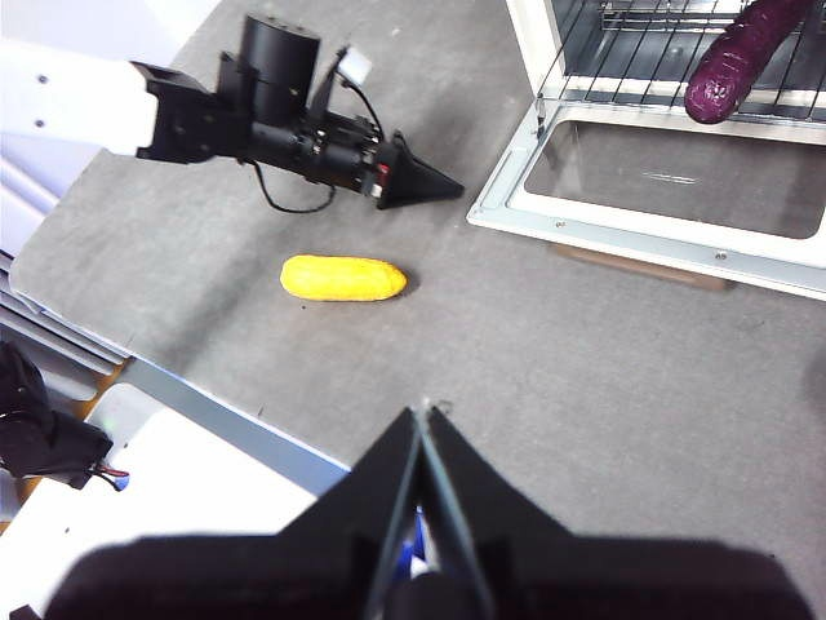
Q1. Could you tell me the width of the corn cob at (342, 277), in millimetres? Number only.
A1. 43

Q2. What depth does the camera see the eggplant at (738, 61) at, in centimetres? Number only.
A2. 39

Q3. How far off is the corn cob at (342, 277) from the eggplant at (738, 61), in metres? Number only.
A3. 0.35

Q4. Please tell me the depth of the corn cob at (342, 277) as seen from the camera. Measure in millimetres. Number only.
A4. 536

